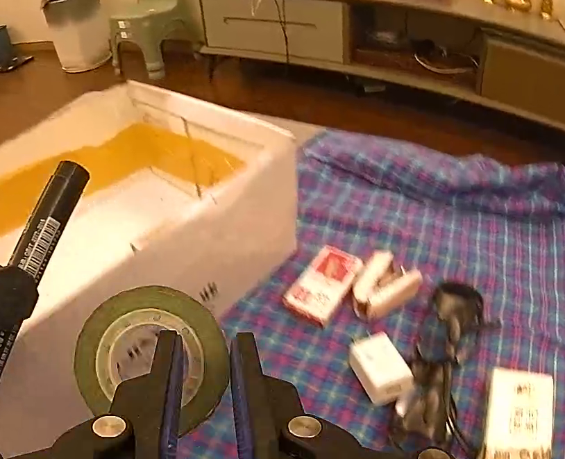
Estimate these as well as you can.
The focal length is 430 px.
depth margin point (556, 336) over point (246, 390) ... 21 centimetres
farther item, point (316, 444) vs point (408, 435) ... point (408, 435)
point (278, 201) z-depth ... 32 centimetres
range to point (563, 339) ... 30 centimetres
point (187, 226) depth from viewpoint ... 25 centimetres
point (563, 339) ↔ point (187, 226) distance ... 32 centimetres
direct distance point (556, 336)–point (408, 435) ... 17 centimetres
